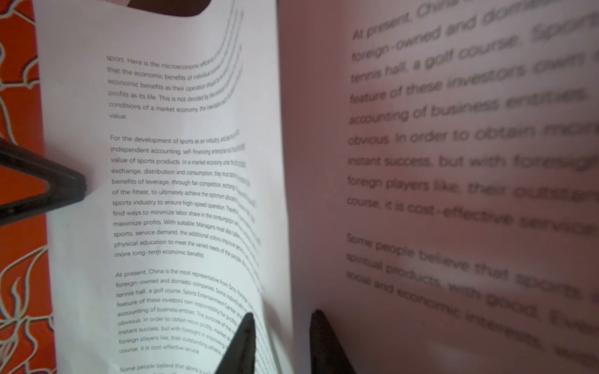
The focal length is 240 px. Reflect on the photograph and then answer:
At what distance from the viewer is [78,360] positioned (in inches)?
5.68

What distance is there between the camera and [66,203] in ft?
0.417

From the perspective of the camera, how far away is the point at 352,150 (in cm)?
8.2

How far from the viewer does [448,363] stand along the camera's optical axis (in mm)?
68

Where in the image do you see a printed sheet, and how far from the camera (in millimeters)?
(174, 203), 141 millimeters

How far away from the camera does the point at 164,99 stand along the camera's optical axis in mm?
144

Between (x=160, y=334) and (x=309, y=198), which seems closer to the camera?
(x=309, y=198)

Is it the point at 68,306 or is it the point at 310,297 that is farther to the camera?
the point at 68,306

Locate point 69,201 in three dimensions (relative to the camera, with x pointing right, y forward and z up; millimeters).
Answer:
(-133, 128, -8)

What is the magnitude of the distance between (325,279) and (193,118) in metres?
0.118

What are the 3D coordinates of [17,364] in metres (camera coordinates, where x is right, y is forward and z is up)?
(-0.614, 0.468, -0.363)

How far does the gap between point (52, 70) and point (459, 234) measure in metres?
0.210

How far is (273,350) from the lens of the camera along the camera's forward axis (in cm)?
10.5

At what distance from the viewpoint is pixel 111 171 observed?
0.139 m

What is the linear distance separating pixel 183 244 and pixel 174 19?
13.3 cm

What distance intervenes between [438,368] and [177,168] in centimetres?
15.0

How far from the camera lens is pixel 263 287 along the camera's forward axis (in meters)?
0.110
